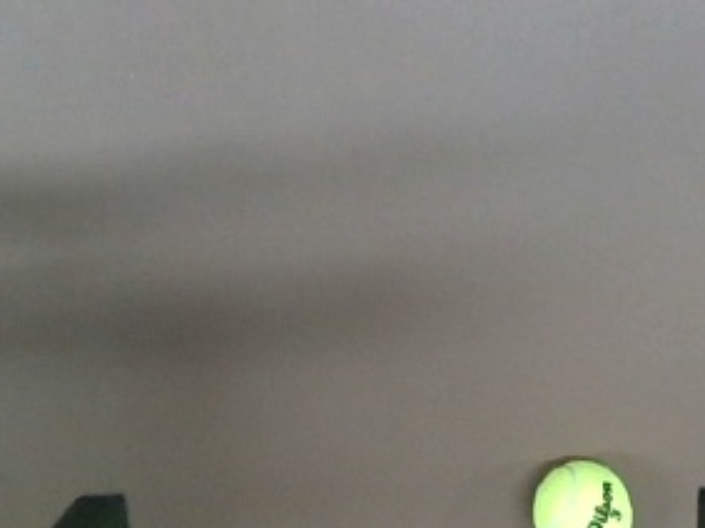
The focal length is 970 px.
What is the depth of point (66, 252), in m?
0.677
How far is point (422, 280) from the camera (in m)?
0.676
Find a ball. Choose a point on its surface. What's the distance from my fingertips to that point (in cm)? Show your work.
Where the fingertips would meet: pixel (416, 504), depth ≈ 16.4 cm
Ball: pixel (579, 511), depth ≈ 64.0 cm
Forward = object depth - fingertip depth = 64.0 - 16.4 = 47.6 cm
Right of the fingertips ≈ 7.7 cm
Down from the fingertips ≈ 17.9 cm
Distance = √(forward² + right² + down²) = √(47.6² + 7.7² + 17.9²) = 51.4 cm
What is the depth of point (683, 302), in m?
0.674
